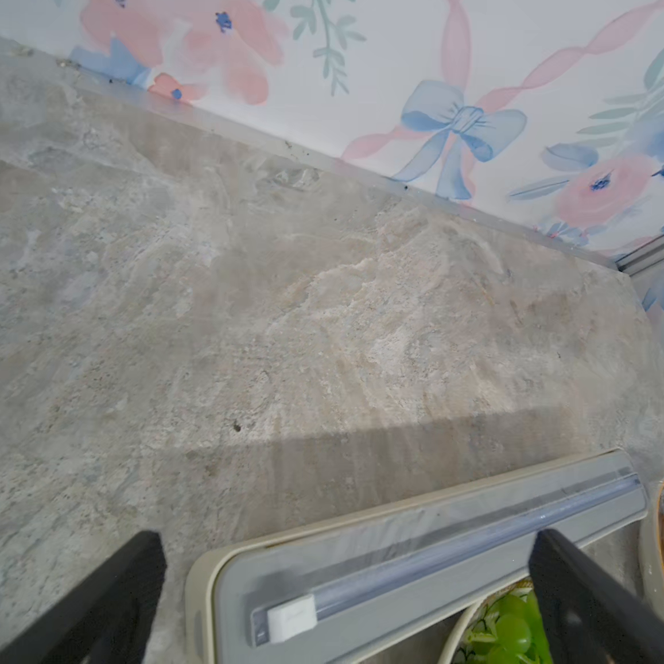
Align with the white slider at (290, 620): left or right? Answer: left
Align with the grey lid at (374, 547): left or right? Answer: right
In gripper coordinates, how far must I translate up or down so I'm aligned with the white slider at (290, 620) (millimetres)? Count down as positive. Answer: 77
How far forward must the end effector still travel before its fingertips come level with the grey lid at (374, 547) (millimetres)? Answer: 58
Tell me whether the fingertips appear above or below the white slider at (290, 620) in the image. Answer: above
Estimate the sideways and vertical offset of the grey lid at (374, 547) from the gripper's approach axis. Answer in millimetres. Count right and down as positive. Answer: (12, 85)
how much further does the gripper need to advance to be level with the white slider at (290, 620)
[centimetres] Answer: 2.4
